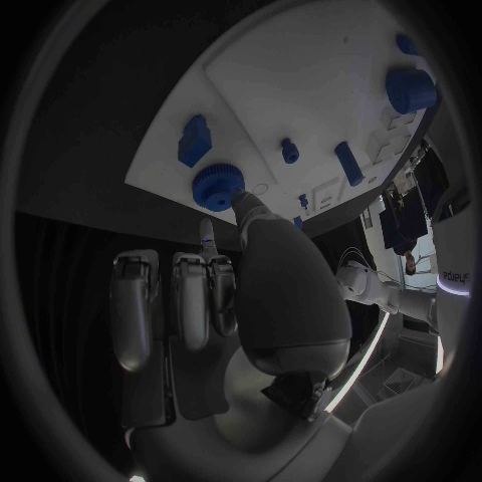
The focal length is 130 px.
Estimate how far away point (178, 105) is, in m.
0.067
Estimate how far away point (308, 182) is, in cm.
18.5
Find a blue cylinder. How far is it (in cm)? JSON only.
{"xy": [346, 160], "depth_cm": 10.1}
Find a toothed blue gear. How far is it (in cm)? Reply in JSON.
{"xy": [213, 188], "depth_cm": 13.0}
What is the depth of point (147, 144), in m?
0.081
